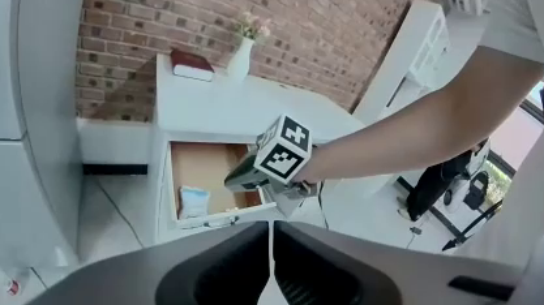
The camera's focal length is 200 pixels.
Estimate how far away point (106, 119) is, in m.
1.013
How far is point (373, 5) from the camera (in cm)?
171.1
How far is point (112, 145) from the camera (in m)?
1.086
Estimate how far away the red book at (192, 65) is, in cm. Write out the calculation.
True size ~ 20.2 cm
Endpoints: (171, 60), (213, 71)
Size in the image = sqrt((213 - 171)**2 + (71 - 60)**2) = 43 px
Distance = focal length * true size / size in the image = 200 * 20.2 / 43 = 94.0 cm
